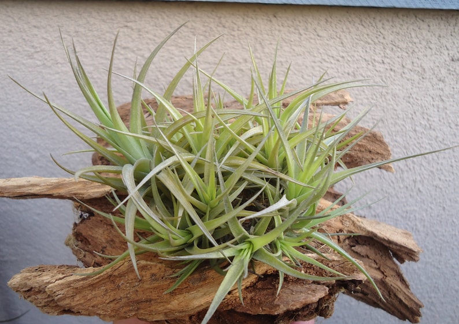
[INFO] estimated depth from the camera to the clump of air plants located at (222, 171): 37.8 centimetres
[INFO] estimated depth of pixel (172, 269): 37.3 centimetres
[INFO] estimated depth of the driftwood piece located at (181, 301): 36.5 centimetres
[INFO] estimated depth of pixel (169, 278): 37.0 centimetres
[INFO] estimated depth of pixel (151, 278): 37.0 centimetres
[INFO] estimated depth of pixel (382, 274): 46.4 centimetres
